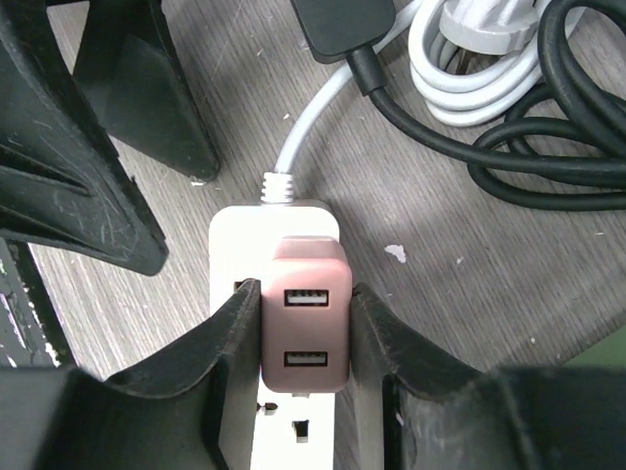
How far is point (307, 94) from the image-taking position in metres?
0.219

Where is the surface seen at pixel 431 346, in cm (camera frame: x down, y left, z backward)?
(2.1, -2.3, -8.8)

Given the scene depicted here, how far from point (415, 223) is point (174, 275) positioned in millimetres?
126

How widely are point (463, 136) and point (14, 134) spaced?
167mm

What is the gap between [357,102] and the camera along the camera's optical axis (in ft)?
0.696

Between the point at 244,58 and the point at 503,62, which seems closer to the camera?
the point at 503,62

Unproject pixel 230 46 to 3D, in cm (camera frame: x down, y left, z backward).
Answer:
(-9.3, 4.1, -22.9)

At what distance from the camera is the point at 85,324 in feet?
0.852

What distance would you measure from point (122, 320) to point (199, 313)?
0.158ft

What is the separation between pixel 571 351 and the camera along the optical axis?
190 mm

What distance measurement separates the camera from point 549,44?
0.155 metres

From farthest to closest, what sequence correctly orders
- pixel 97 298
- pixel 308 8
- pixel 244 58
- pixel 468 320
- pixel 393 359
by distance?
pixel 97 298, pixel 244 58, pixel 468 320, pixel 308 8, pixel 393 359

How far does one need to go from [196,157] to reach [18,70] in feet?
0.352

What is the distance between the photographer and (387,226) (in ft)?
0.689

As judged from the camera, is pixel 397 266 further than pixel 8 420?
Yes

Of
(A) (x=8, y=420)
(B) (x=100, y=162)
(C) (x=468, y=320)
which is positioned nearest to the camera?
(A) (x=8, y=420)

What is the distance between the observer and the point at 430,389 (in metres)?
0.032

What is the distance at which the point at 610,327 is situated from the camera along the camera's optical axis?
185 millimetres

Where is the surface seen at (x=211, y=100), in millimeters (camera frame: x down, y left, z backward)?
(-68, 51, -233)

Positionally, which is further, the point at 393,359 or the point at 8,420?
the point at 393,359

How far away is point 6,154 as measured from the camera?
138 mm

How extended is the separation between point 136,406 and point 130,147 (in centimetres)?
23.9

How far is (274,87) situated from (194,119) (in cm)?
4.1
